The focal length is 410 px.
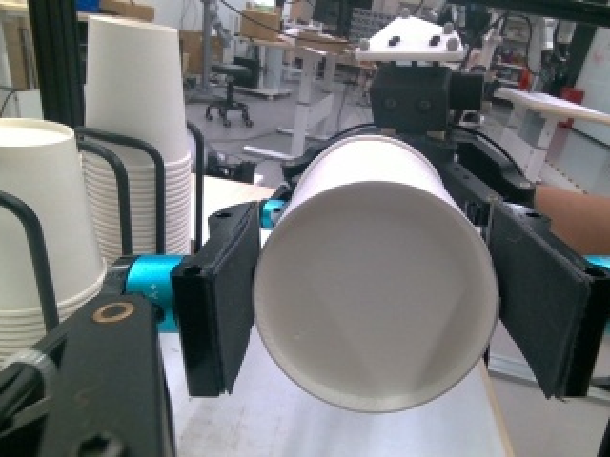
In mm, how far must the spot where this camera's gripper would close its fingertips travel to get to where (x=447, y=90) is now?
124

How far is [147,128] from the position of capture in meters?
0.29

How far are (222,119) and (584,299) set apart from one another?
3.67 metres

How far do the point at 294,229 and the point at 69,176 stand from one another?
0.19 meters

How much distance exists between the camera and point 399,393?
0.308ft

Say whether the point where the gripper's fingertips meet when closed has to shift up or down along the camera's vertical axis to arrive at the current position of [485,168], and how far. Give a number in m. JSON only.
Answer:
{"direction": "up", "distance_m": 0.037}

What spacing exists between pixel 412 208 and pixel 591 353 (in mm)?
43

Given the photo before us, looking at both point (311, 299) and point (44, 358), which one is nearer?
point (44, 358)

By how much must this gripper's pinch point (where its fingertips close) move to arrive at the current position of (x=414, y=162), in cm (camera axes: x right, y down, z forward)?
(1.3, -2.6, 0.8)

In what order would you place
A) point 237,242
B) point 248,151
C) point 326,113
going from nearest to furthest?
point 237,242 → point 248,151 → point 326,113

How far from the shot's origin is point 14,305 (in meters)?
0.23

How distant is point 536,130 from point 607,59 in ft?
6.09

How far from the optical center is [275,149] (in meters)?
2.94

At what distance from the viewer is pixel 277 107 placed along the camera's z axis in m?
4.16

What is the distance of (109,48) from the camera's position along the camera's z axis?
10.51 inches

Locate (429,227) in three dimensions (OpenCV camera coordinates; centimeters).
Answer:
(2.7, 0.0, 8.7)

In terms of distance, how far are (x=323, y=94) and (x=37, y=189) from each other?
10.408 feet

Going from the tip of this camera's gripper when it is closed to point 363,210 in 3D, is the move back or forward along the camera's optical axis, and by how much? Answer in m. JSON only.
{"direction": "back", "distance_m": 0.024}

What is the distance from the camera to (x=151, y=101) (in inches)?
11.13

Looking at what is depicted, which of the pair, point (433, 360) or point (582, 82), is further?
point (582, 82)

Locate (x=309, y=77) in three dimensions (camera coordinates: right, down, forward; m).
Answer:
(0.036, -0.980, 2.670)

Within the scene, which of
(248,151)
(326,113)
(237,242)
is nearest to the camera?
(237,242)

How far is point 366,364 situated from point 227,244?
0.04 m

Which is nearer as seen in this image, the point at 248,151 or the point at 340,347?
the point at 340,347

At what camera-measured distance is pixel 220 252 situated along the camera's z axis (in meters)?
0.08

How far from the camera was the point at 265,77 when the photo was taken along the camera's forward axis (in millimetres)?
4450

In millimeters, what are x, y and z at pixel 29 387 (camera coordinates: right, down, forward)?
(-42, 25, 67)
